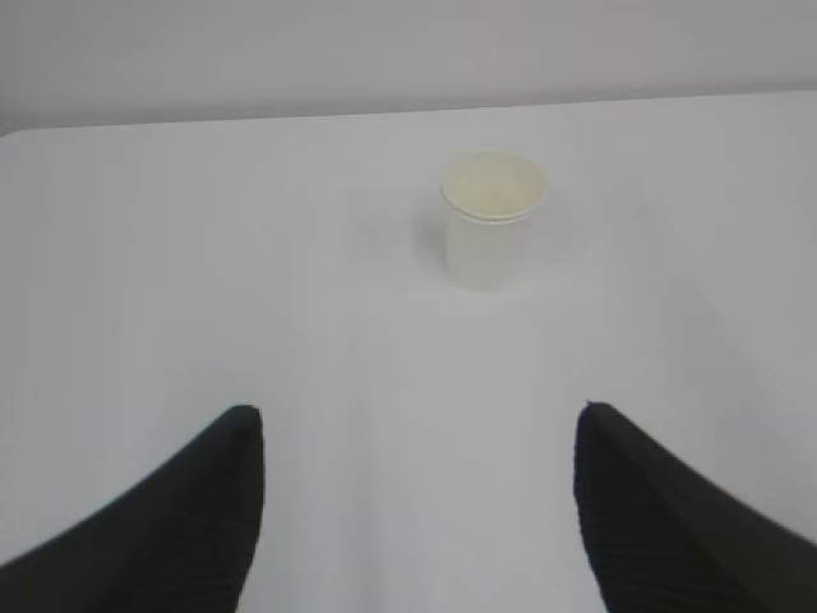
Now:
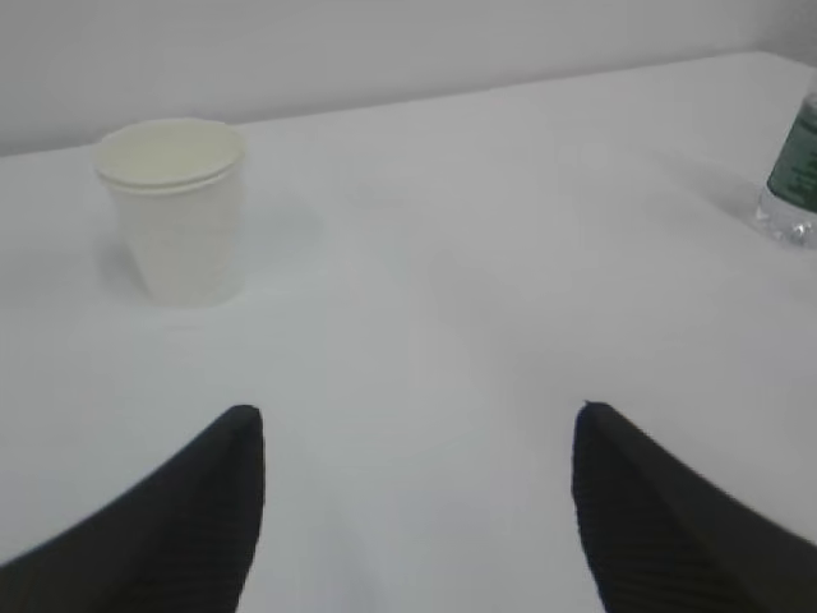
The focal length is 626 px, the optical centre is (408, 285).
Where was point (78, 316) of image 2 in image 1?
[399, 278]
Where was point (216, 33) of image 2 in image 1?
[524, 30]
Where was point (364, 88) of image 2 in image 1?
[641, 82]
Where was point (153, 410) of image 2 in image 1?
[447, 369]
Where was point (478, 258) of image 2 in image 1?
[711, 298]
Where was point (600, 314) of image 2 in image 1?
[809, 382]
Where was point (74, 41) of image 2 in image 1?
[413, 30]
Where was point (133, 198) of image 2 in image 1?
[463, 221]
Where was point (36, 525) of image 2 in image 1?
[379, 430]
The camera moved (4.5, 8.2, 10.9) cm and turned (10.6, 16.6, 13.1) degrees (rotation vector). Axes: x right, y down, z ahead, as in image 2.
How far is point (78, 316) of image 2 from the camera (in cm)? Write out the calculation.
Match in image 1: (399, 278)
Lens distortion: small
Corrected for the turn = (399, 278) rotated by (-10.6, -16.6, -13.1) degrees = (223, 421)
Parallax in x = 223 - 78 = 145 px
Pixels from centre = 223 - 408 = -185 px
Depth = (focal length * move right - pixels from centre * move ahead) / parallax = (626 * 4.5 - (-185) * 10.9) / 145 = (2817 - (-2016.5)) / 145 = 4833.5 / 145 = 33.3 cm
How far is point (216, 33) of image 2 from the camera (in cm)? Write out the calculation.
Match in image 1: (524, 30)
Lens distortion: small
Corrected for the turn = (524, 30) rotated by (-10.6, -16.6, -13.1) degrees = (296, 158)
Parallax in y = 158 - 33 = 125 px
Pixels from centre = 158 - 285 = -127 px
Depth = (focal length * move down - pixels from centre * move ahead) / parallax = (626 * 8.2 - (-127) * 10.9) / 125 = (5133.2 - (-1384.3)) / 125 = 6517.5 / 125 = 52.1 cm
